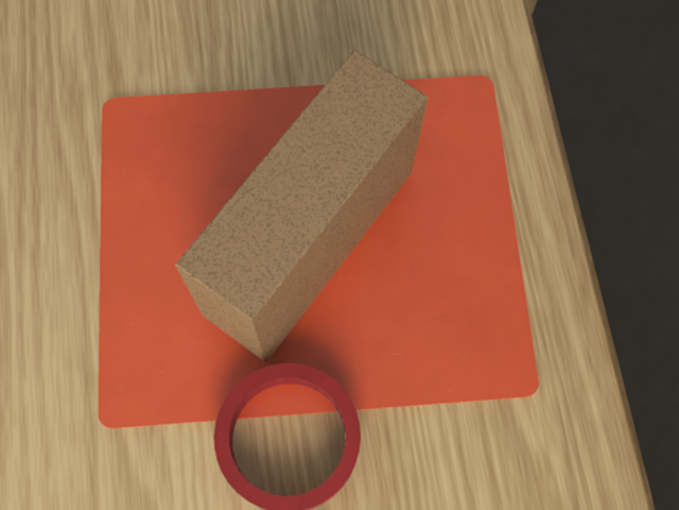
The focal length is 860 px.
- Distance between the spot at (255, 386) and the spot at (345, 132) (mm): 178
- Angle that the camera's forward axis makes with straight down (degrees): 19
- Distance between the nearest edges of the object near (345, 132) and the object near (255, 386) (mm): 8
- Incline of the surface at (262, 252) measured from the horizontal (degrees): 0
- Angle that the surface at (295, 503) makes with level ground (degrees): 0
